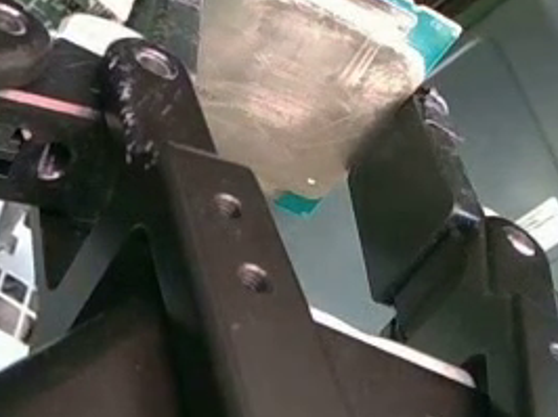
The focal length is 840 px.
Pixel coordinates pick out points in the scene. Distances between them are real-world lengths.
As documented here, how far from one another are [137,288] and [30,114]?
2.7cm

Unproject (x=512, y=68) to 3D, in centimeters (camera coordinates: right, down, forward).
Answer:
(8.2, -5.0, 29.3)

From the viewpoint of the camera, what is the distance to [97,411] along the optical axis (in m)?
0.068

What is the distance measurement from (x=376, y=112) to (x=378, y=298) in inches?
1.40

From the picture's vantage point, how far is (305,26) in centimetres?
13.9

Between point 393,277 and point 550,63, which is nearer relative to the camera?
point 393,277

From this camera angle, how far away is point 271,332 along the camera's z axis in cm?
7.5

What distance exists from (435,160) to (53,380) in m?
0.083

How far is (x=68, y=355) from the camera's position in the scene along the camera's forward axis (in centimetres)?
7.1

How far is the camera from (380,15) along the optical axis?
0.458ft

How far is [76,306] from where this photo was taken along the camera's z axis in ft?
0.317

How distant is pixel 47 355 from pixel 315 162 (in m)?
0.093

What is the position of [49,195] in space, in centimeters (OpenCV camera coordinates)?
(-3.0, -0.2, 10.8)

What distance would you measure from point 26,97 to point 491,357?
0.063 m

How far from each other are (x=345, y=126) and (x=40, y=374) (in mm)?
94

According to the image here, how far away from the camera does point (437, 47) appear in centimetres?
14.5

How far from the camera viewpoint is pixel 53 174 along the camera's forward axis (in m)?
0.107

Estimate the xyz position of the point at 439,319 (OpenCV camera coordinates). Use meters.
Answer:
(0.022, 0.015, 0.116)

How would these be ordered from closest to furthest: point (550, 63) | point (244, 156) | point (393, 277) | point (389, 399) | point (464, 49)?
1. point (389, 399)
2. point (393, 277)
3. point (244, 156)
4. point (550, 63)
5. point (464, 49)

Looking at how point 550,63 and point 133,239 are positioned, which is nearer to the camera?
point 133,239

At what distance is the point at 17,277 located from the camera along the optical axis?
13.40 inches

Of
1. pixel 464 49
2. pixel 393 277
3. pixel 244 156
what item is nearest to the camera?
pixel 393 277

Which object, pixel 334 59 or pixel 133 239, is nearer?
pixel 133 239
